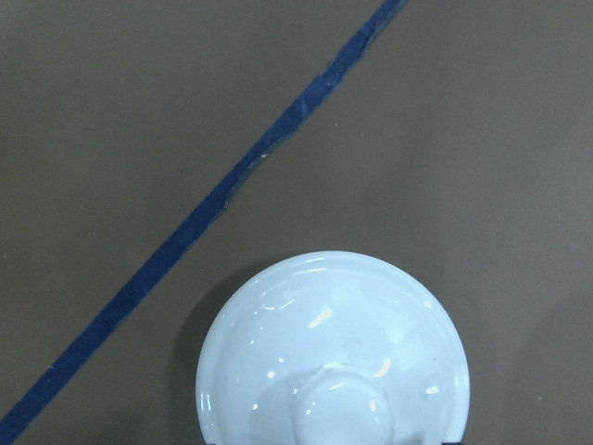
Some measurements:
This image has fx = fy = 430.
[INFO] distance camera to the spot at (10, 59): 0.19m
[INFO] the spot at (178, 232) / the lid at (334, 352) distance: 0.08m
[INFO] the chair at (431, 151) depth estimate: Chair not found
